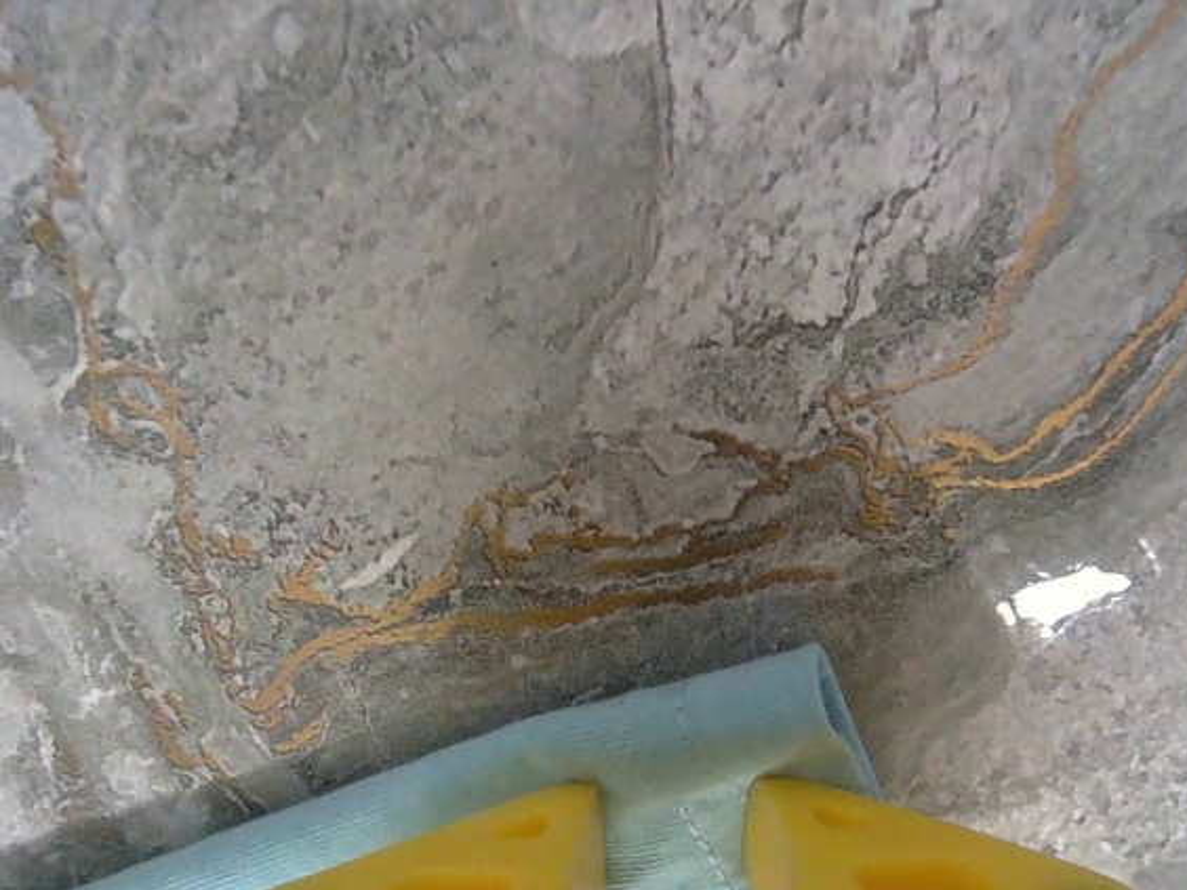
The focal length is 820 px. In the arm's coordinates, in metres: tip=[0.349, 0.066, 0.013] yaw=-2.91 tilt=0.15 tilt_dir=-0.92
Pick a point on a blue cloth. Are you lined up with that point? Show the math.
Blue cloth: at (676, 752)
Going straight down, the gripper lands at: (685, 816)
Offset right in the image: about 0.000 m
Offset up in the image: about 0.012 m
Image right, in the arm's axes = (cos(yaw), sin(yaw)) = (cos(-2.91), sin(-2.91)) = (-0.973, -0.230)
Image up, in the arm's axes = (-sin(yaw), cos(yaw)) = (0.230, -0.973)
Move = offset right * image right + offset up * image up = 0.000 * (-0.973, -0.230) + 0.012 * (0.230, -0.973) = (0.003, -0.012) m
Goal = tip + move = (0.349, 0.066) + (0.003, -0.012) = (0.352, 0.054) m
Distance to move = sqrt(0.003^2 + (-0.012)^2) = 0.012 m
Lined up (within 0.02 m)? 0.012 < 0.02, so yes
